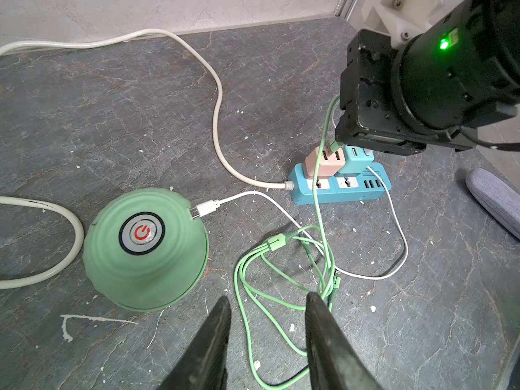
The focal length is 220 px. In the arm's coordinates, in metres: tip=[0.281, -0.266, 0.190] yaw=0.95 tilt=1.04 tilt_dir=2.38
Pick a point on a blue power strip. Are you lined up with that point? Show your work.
Blue power strip: pixel (360, 188)
Spot straight below the gripper: (232, 321)
Offset right in the picture ≈ 0.176 m
Offset up in the picture ≈ 0.161 m
Picture right, in the arm's axes = (cos(yaw), sin(yaw)) = (cos(0.95), sin(0.95)) = (0.582, 0.813)
Picture up, in the arm's axes = (-sin(yaw), cos(yaw)) = (-0.813, 0.582)
Move = offset right × picture right + offset up × picture up = 0.176 × (0.582, 0.813) + 0.161 × (-0.813, 0.582) = (-0.028, 0.237) m
Target = tip + move = (0.281, -0.266) + (-0.028, 0.237) = (0.253, -0.029) m
Distance to move = √((-0.028)² + 0.237²) = 0.239 m
Lined up (within 0.02 m)? 0.239 ≥ 0.02, so no
